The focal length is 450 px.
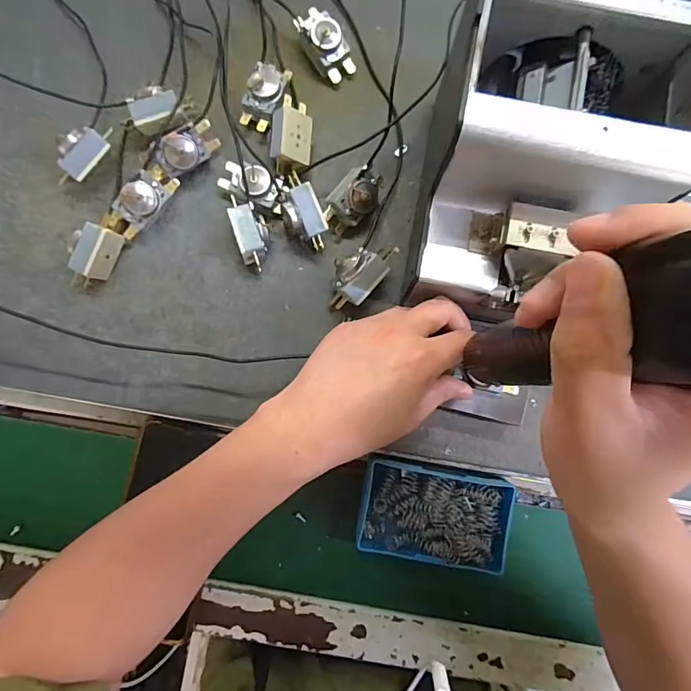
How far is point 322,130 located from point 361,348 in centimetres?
21.8

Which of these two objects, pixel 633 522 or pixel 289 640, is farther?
pixel 289 640

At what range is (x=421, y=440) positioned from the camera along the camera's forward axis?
345 millimetres

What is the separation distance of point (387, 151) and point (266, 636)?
0.40 meters

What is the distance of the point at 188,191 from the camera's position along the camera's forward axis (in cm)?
37.0

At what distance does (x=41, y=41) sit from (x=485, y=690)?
665 mm

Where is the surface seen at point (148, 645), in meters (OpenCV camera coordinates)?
(-0.120, 0.183, 0.273)

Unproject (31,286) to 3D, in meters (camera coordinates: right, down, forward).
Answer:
(-0.251, -0.047, 0.358)

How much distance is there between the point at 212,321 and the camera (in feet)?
1.16

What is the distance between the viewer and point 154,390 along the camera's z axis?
34.6cm

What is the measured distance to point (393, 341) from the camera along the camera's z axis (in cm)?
26.9

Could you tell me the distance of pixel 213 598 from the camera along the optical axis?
1.173 feet

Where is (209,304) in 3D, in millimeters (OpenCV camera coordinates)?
(-108, -32, 357)

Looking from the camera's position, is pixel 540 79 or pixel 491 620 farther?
pixel 491 620

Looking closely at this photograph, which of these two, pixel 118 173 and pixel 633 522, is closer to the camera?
pixel 633 522

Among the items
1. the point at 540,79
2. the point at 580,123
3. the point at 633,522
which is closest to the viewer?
the point at 633,522

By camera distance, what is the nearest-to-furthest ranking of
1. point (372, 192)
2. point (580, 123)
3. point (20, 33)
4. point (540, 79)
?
point (580, 123) < point (540, 79) < point (372, 192) < point (20, 33)

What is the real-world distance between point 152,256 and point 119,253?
0.078ft

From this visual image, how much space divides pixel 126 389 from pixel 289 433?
0.556 feet

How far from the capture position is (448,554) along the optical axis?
1.125 ft

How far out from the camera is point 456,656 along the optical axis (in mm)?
355

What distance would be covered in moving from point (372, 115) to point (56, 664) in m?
0.43

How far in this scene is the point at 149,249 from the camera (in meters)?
0.36
